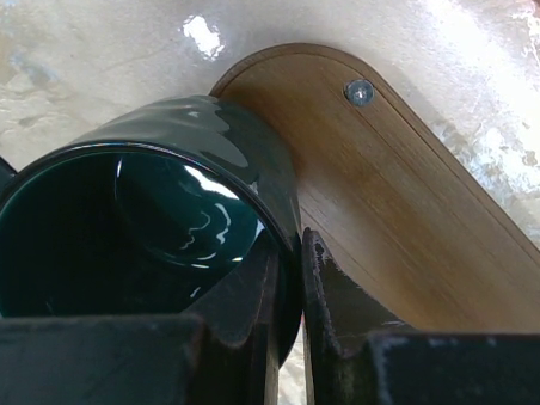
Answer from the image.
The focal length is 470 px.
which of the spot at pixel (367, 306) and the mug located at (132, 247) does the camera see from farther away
the mug located at (132, 247)
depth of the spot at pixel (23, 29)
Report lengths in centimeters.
It's 24.6 centimeters away.
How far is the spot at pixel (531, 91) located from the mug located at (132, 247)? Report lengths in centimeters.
Close to 19.1 centimeters.
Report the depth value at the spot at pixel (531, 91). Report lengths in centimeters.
It's roughly 21.2 centimeters from the lens.
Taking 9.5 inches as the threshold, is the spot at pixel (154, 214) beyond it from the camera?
no
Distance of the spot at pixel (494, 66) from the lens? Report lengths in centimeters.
21.1 centimeters from the camera.
